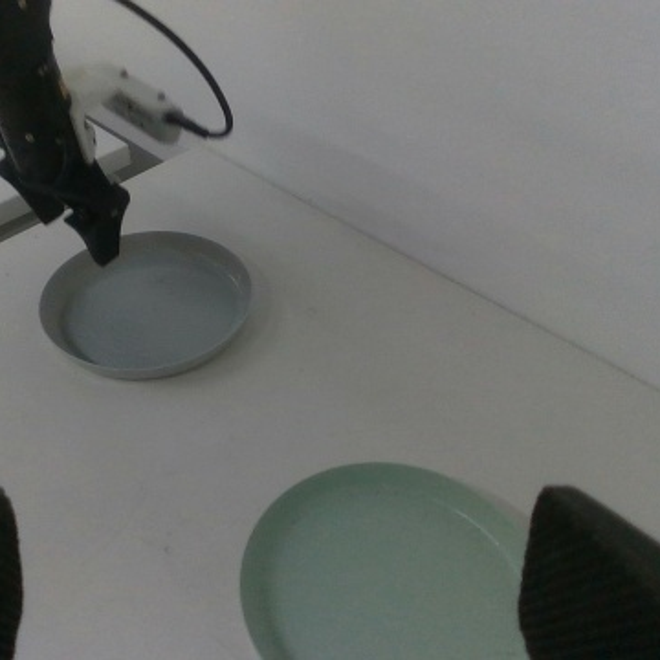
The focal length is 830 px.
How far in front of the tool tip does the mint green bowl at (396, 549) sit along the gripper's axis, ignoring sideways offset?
It's 35.4 centimetres.
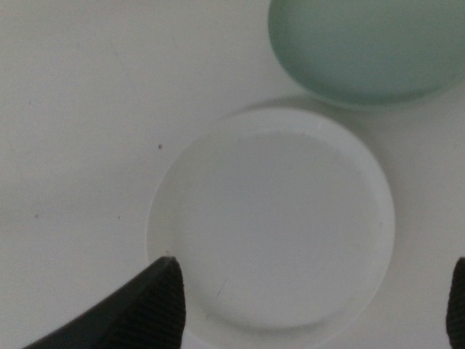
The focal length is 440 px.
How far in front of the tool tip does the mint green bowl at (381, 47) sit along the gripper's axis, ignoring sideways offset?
It's 27.5 centimetres.
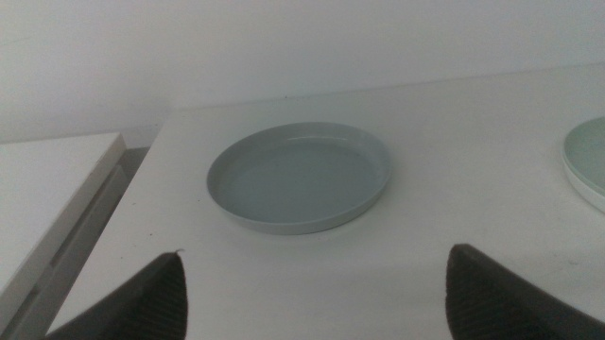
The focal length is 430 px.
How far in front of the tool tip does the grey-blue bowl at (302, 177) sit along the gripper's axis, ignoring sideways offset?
It's 30.5 centimetres.
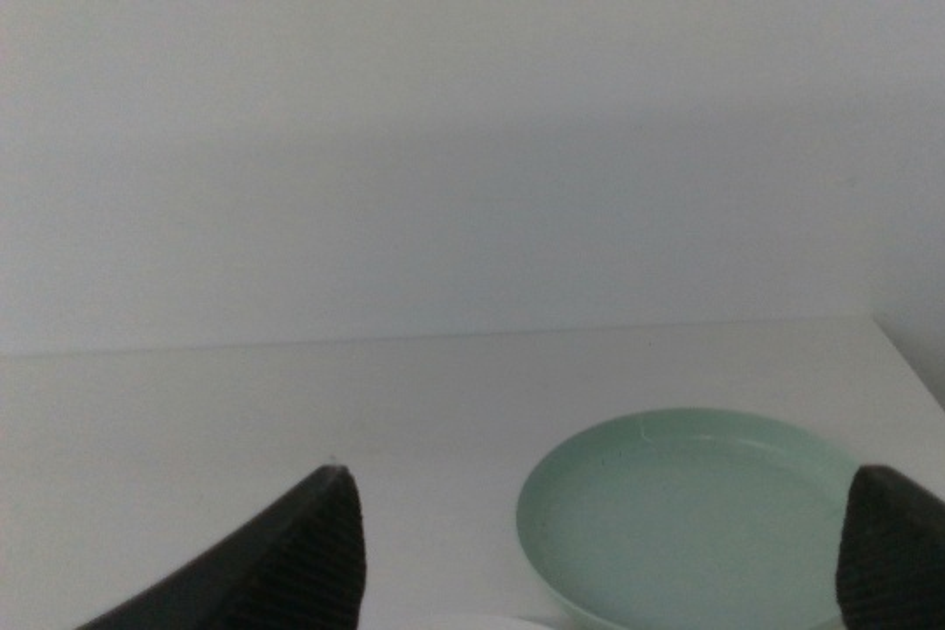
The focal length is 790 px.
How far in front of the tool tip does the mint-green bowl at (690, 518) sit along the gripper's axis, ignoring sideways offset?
It's 25.6 centimetres.
